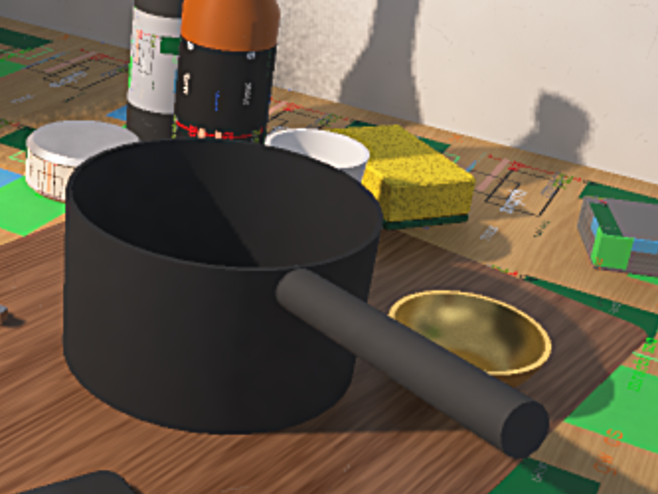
Between the spot at (330, 301) and the bottle seen at (228, 40), how much farther out is the latter? (Unit: cm) Round it. Number only.

24

Between the spot at (236, 240) and the spot at (107, 0), how much farther out is the latter? (Unit: cm) Round it. Number only.

42

Which sits closer to the camera, the spot at (157, 6) or the spot at (119, 354), in this frame?

spot at (119, 354)

Give the depth of the box seen at (651, 240) relative to the camera. (Unit: cm) Round it. Number only.

83

How far is the spot at (107, 0) from the sponge seen at (411, 178)? (Unit: cm) Round it. Number only.

45

Not the pixel distance, the real one: how far is the spot at (157, 6) from the box seen at (651, 240)? (Unit: cm) Round it. Number only.

39

How far is the sponge seen at (411, 178) from where the picture was taken? (Unit: cm) Round it. Number only.

84

